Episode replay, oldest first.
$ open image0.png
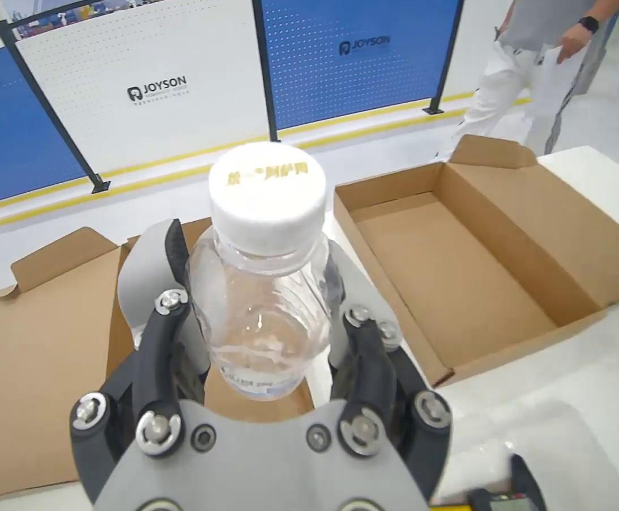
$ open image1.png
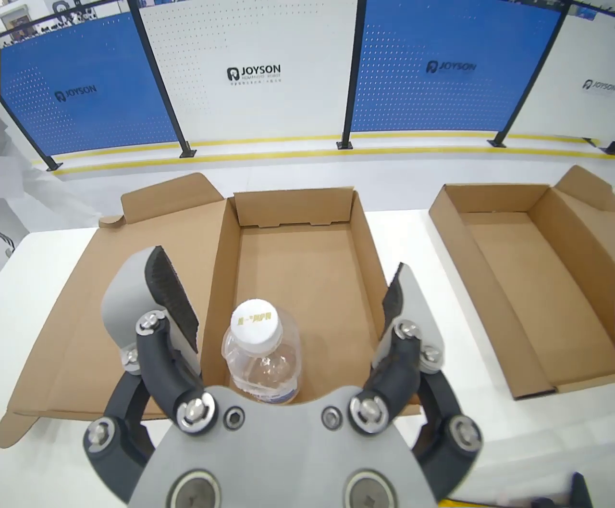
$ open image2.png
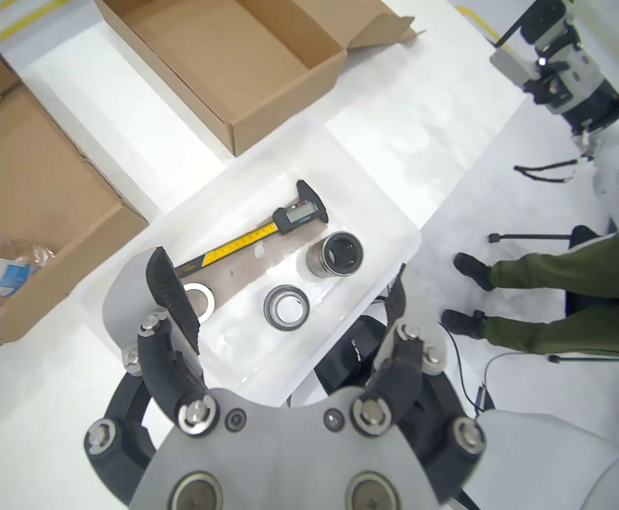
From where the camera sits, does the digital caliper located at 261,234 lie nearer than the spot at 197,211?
No.
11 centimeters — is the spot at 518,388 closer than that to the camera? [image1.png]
No.
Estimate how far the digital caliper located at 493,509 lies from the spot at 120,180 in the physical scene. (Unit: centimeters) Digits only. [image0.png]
264.7
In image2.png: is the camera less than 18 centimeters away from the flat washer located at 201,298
No.
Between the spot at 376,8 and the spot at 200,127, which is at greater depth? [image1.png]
spot at 200,127
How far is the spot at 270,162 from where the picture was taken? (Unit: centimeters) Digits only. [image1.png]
206.9
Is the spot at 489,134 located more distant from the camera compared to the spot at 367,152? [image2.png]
Yes.
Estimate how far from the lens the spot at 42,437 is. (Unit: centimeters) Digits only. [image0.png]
24.6
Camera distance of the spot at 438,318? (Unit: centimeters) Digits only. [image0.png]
39.8
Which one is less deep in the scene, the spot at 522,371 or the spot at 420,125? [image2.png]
spot at 420,125
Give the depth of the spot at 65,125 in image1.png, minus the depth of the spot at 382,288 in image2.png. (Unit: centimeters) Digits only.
172.4
